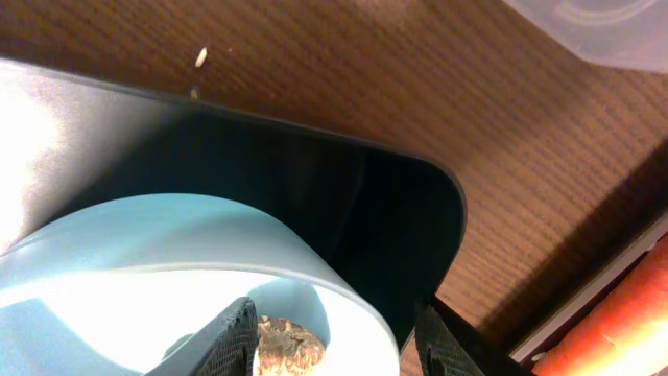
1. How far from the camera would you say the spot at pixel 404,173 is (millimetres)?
116 millimetres
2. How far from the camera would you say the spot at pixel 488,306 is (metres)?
0.137 metres
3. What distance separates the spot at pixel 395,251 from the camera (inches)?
5.0 inches
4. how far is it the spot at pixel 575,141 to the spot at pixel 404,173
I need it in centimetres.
5.7 centimetres
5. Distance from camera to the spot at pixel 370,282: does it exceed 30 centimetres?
nope
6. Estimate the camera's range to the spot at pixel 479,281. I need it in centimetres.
13.3 centimetres
